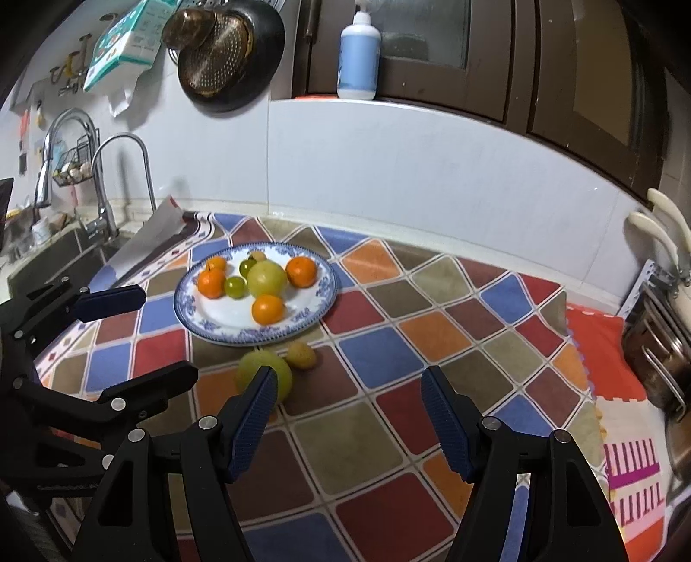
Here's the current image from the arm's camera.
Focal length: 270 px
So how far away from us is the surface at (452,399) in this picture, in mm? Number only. 87
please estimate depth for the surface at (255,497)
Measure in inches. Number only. 5.7
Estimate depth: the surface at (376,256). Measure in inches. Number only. 15.5
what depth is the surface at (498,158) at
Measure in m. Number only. 0.295
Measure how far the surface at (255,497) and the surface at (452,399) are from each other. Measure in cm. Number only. 16.5
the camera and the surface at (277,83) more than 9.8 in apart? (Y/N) Y
